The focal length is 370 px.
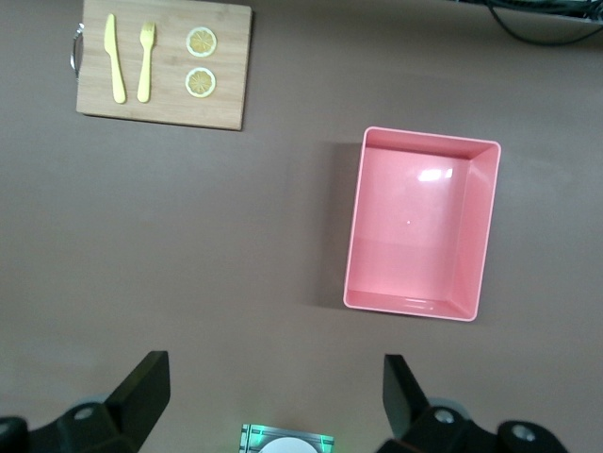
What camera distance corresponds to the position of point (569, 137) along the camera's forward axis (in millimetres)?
721

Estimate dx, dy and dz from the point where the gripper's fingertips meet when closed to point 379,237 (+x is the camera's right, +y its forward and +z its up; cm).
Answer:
(16.3, 57.4, 4.1)

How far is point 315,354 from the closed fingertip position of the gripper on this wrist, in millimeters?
626

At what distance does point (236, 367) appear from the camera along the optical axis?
0.760m

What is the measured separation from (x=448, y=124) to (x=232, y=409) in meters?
0.737

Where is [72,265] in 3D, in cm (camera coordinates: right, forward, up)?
(-48.4, 75.5, -7.9)

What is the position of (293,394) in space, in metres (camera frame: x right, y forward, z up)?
(-0.021, 0.761, -0.347)

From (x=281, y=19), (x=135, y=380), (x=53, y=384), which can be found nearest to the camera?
(x=135, y=380)

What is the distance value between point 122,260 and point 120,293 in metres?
0.068

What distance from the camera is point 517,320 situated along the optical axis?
0.742 meters

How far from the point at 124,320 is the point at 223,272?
234mm

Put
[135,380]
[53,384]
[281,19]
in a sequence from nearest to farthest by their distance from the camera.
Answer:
1. [135,380]
2. [281,19]
3. [53,384]

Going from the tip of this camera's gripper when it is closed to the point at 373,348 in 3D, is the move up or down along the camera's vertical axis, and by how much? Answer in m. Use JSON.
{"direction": "down", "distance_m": 0.190}

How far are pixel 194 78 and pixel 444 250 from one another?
1.992ft

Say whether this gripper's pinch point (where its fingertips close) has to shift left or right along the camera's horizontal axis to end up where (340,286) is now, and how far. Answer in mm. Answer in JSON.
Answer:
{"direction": "right", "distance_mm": 86}

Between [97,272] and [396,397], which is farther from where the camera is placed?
[97,272]

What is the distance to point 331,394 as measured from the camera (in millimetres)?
759

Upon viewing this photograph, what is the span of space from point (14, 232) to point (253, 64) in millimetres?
607

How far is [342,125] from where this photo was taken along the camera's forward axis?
0.730 m

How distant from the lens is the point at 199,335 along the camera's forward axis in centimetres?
75.8

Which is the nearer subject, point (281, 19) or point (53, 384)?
point (281, 19)

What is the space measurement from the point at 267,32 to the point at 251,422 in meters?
0.802

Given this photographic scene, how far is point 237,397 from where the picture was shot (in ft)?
2.506

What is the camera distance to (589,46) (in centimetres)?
71.1

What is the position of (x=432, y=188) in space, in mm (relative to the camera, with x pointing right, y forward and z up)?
(259, 731, 80)

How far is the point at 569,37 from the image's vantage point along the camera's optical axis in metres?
0.711

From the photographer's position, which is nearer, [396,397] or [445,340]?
[396,397]
